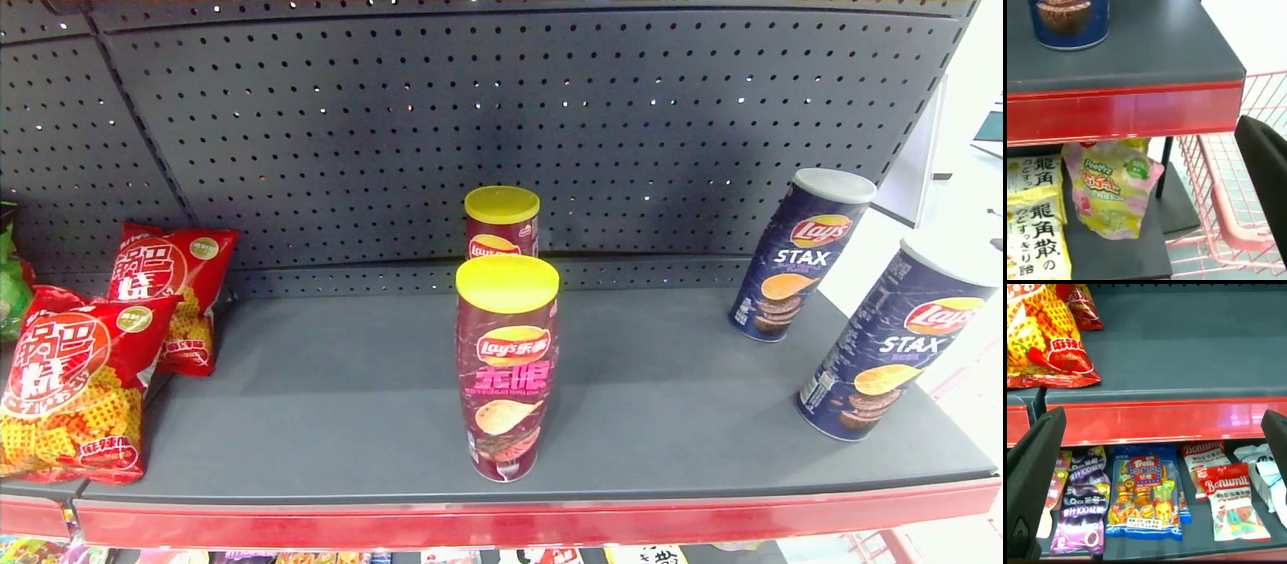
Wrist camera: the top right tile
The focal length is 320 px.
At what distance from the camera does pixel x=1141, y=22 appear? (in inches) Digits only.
12.2

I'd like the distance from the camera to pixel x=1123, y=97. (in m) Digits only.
0.263

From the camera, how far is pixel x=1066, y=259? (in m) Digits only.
0.578

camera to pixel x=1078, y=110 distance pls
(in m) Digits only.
0.262

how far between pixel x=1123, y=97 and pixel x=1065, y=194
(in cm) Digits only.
46.8

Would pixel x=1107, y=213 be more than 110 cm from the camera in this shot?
no

